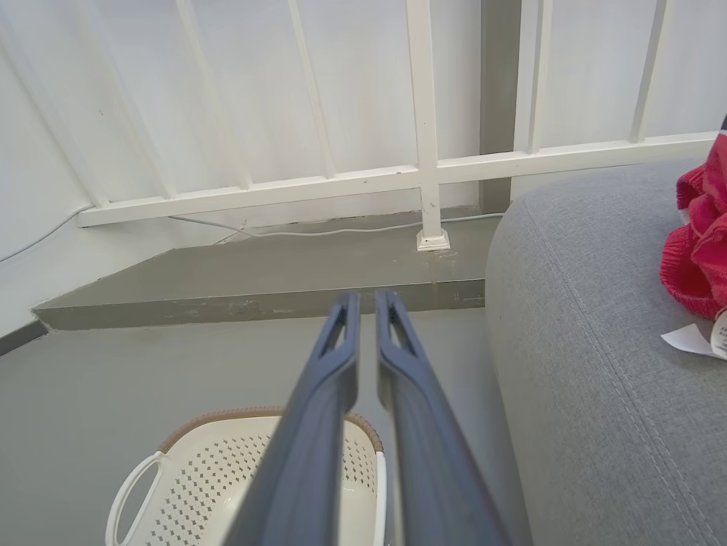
camera-to-point at (151, 246) distance ... 1.01 meters.
camera-to-point at (110, 494) distance ... 0.56 meters.
camera-to-point at (35, 297) distance ... 0.88 meters.
camera-to-point at (55, 173) distance ... 0.81 meters.
camera-to-point at (253, 64) distance ... 0.88 meters.
camera-to-point at (375, 107) distance ... 0.91 meters.
the point at (201, 152) camera distance ... 1.00 meters.
